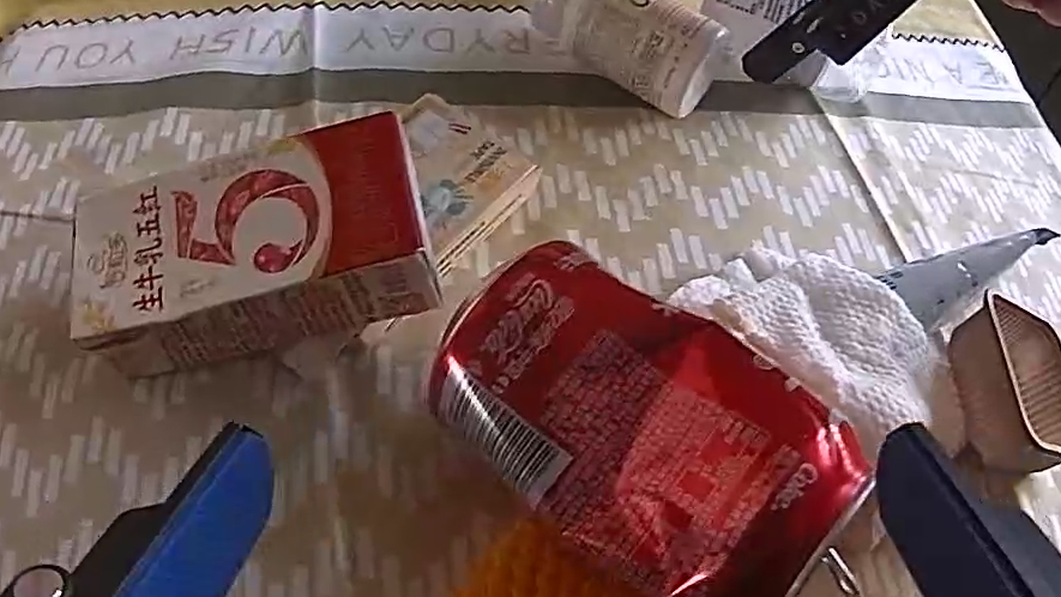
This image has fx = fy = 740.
* **depth to the crushed red cola can at [669, 452] (millimetres):** 167
* **the crushed red cola can at [669, 452]_width (millimetres):** 64
